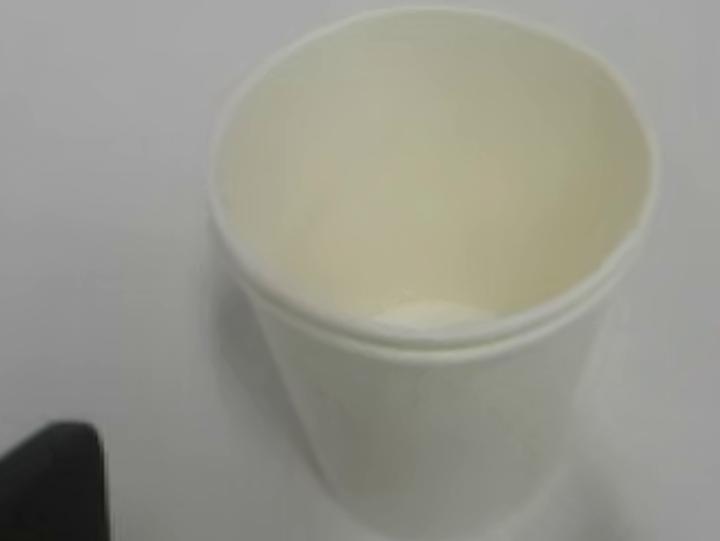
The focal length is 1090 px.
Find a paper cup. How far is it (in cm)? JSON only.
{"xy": [433, 178], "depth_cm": 21.3}
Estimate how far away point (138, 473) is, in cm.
21.5
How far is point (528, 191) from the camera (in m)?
0.209
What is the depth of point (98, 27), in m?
0.311
